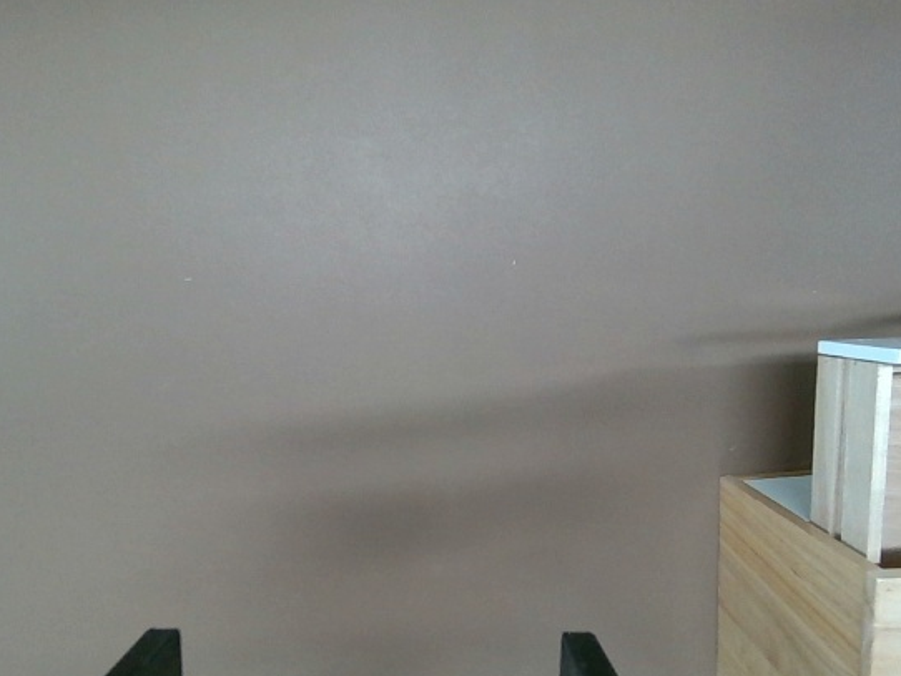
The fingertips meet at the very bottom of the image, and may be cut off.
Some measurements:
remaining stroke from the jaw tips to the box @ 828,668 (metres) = 0.254
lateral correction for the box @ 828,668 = right
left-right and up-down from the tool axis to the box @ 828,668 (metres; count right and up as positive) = (0.289, -0.140)
